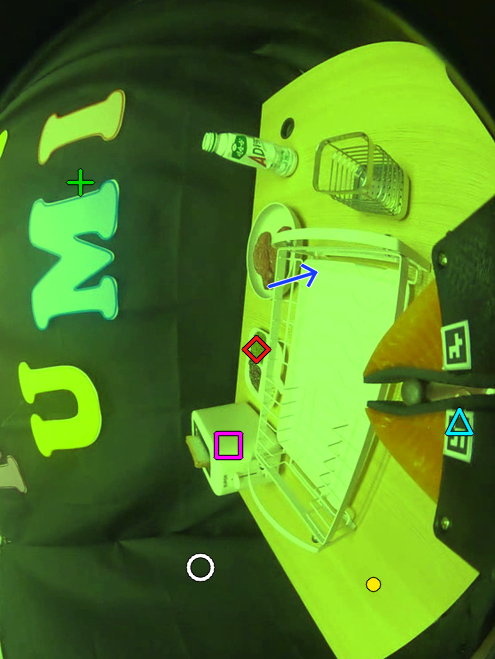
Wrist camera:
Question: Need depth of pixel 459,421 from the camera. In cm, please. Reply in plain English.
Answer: About 5.6 cm.

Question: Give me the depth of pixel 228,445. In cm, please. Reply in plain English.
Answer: The depth is 51.9 cm.

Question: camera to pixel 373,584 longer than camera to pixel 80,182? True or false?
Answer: false

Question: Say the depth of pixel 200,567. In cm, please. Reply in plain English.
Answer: Around 68.3 cm.

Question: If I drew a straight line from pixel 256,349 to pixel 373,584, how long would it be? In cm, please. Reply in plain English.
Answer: I'd say 53.8 cm.

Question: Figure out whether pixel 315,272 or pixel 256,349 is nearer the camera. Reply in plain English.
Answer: Pixel 315,272 is closest.

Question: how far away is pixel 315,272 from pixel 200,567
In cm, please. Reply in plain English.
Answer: Around 91.9 cm.

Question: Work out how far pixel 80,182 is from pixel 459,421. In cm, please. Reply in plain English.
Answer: The distance is about 80.5 cm.

